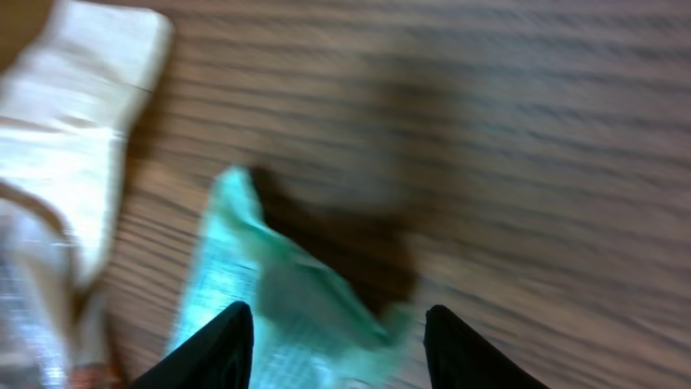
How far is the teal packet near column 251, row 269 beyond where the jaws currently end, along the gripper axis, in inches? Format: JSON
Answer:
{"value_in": 0.8}
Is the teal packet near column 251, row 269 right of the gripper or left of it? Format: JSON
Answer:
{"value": "left"}
